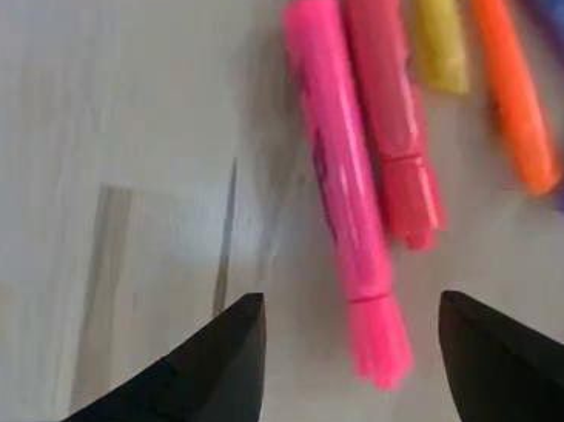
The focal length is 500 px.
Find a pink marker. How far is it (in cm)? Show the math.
Pixel: (312, 16)
Edges: (323, 197), (373, 186)
Size in the image = sqrt((373 - 323)^2 + (197 - 186)^2) = 51 px
Actual size ≈ 1.5 cm
Distance from the camera = focal length * actual size / size in the image = 500 * 1.5 / 51 = 14.7 cm
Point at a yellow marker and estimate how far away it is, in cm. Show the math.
Pixel: (438, 39)
Edges: (415, 29), (461, 24)
Size in the image = sqrt((461 - 415)^2 + (29 - 24)^2) = 46 px
Actual size ≈ 1.5 cm
Distance from the camera = focal length * actual size / size in the image = 500 * 1.5 / 46 = 16.3 cm
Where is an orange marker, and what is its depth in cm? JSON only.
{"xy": [527, 137], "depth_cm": 15.9}
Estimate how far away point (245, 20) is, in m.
0.167
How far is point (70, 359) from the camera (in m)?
0.166
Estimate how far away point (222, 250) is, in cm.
16.6
